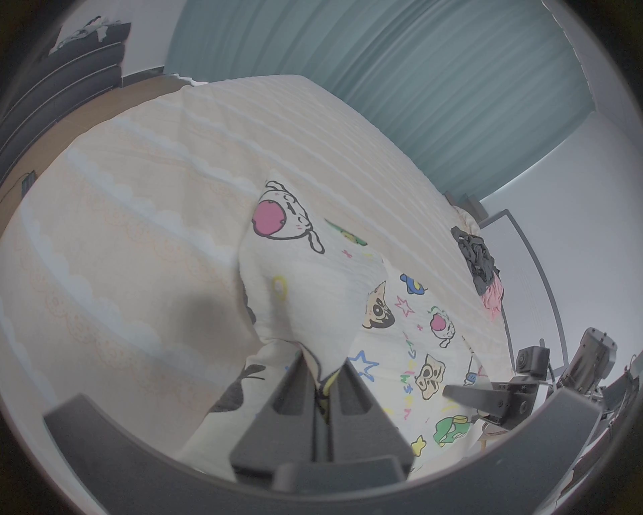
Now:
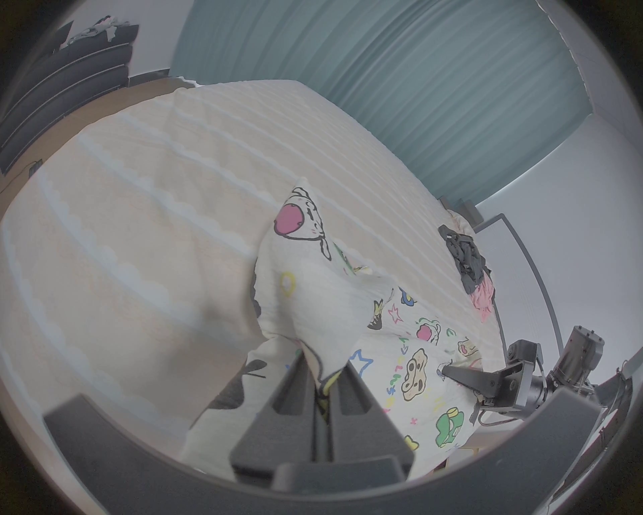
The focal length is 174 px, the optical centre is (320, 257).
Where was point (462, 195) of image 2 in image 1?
[467, 191]
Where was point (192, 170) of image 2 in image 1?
[225, 196]
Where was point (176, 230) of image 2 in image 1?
[229, 286]
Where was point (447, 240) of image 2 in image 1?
[459, 241]
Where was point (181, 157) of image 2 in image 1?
[207, 177]
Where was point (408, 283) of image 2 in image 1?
[439, 298]
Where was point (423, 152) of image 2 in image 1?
[428, 148]
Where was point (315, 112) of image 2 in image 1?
[329, 111]
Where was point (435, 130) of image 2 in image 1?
[441, 126]
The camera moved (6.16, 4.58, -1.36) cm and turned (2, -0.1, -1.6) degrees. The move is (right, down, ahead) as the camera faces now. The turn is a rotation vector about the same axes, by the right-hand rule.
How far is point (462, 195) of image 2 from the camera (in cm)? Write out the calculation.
Match in image 1: (467, 191)
Lens distortion: too large to triangulate
Depth by eye ≈ 147.9 cm
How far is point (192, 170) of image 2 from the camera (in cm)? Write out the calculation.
Match in image 1: (225, 196)
Lens distortion: too large to triangulate
Depth by eye ≈ 15.7 cm
